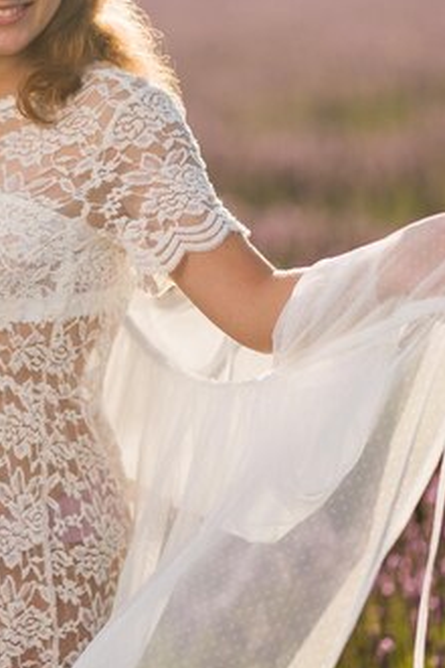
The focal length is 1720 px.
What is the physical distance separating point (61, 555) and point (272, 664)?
0.37 m

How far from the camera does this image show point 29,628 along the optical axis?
258 cm

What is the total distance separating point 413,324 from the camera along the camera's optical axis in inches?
97.4

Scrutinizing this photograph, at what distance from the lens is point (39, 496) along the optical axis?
2611 mm

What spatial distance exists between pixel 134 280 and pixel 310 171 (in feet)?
20.5

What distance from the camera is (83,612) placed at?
2629mm

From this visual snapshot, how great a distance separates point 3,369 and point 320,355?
495 mm

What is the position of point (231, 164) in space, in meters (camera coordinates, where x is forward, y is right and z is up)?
(9.09, 0.05, 0.89)

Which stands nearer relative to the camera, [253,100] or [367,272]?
[367,272]

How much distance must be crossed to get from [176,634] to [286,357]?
1.44ft

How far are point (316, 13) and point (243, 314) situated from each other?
500 inches

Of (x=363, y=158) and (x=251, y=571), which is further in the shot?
(x=363, y=158)

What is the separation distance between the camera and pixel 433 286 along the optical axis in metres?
2.43

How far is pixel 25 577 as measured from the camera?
2592 mm

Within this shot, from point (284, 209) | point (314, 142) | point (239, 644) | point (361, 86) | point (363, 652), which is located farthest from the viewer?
point (361, 86)

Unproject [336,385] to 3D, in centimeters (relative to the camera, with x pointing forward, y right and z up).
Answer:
(250, 16, -7)

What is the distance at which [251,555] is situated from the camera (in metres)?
2.44

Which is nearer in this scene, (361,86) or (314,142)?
(314,142)

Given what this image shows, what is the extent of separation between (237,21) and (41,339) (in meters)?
12.0

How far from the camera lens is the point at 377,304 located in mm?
2492

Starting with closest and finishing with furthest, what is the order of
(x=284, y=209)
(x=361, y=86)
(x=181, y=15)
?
(x=284, y=209) < (x=361, y=86) < (x=181, y=15)

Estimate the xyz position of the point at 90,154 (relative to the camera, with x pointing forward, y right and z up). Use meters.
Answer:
(2.56, -0.20, 0.27)

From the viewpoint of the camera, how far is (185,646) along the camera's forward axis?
2379mm
